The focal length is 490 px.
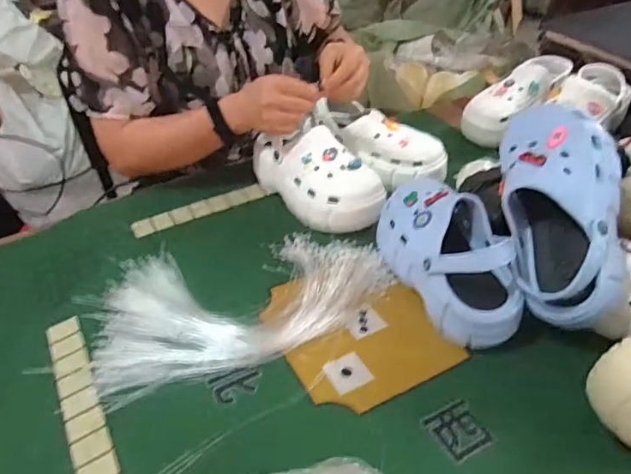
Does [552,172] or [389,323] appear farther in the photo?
[389,323]

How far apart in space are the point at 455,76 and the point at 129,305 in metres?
0.966

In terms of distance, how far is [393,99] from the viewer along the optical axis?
1265 millimetres

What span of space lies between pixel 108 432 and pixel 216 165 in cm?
57.2

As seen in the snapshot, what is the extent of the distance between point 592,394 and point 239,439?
0.345 m

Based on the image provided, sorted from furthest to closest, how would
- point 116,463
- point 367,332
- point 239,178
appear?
point 239,178
point 367,332
point 116,463

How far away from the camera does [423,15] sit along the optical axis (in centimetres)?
219.0

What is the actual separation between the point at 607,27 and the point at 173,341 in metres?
1.277

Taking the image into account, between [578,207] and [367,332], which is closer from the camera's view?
[578,207]

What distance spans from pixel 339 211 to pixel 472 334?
26.7 cm

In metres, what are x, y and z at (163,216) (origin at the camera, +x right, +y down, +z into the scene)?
(-0.247, -0.031, 0.808)

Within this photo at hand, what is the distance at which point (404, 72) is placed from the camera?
1.268 meters

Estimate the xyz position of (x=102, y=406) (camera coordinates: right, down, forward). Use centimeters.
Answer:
(-23.7, 19.0, 53.3)

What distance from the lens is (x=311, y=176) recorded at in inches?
29.14

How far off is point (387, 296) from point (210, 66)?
0.506 m

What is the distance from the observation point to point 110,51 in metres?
0.791

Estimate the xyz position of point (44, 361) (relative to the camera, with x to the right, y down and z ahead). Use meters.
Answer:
(-0.336, 0.155, 0.599)

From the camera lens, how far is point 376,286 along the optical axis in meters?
0.665

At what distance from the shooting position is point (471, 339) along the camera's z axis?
555mm

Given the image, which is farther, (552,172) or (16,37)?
(16,37)

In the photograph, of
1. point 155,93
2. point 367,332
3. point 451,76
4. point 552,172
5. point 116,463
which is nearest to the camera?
point 116,463

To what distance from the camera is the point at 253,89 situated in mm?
722

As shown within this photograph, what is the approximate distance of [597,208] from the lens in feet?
1.694
